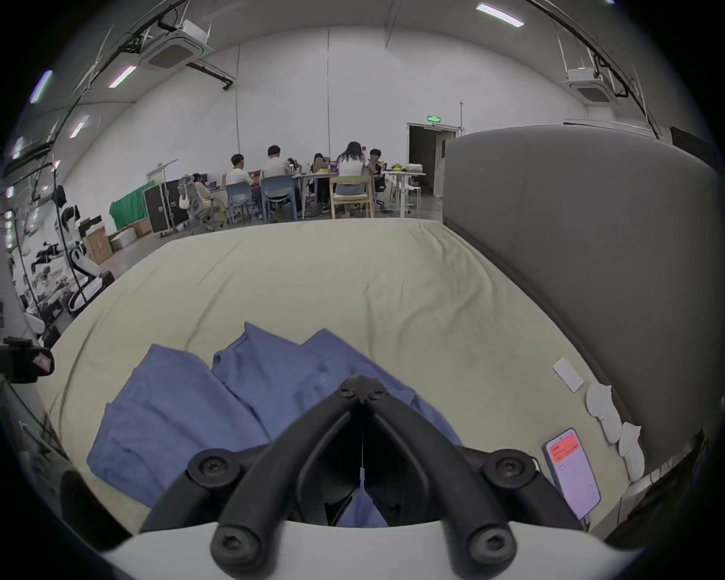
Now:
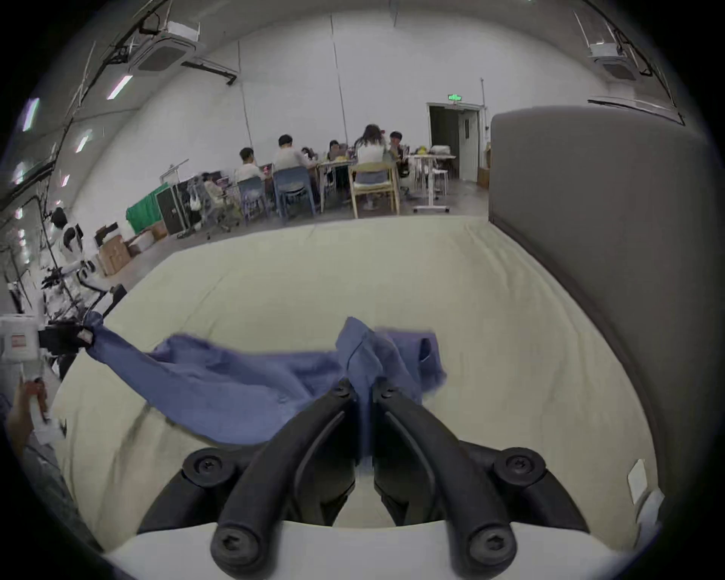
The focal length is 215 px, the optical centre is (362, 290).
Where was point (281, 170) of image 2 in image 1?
[269, 177]
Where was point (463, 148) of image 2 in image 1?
[438, 167]
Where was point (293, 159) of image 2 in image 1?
[281, 168]
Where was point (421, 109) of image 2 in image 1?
[401, 128]
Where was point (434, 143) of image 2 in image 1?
[410, 161]
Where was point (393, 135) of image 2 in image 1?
[373, 152]
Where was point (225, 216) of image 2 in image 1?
[210, 218]
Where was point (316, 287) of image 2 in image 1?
[308, 254]
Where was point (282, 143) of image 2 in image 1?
[271, 153]
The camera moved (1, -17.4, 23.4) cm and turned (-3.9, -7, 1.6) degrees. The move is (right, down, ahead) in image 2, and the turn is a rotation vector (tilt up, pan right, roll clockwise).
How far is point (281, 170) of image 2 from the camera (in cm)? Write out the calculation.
Same point in image 1: (269, 177)
Lens distortion: too large to triangulate
Estimated depth ≈ 229.8 cm
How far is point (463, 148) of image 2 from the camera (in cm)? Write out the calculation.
Same point in image 1: (438, 167)
Lens distortion: too large to triangulate
Estimated depth ≈ 496.7 cm
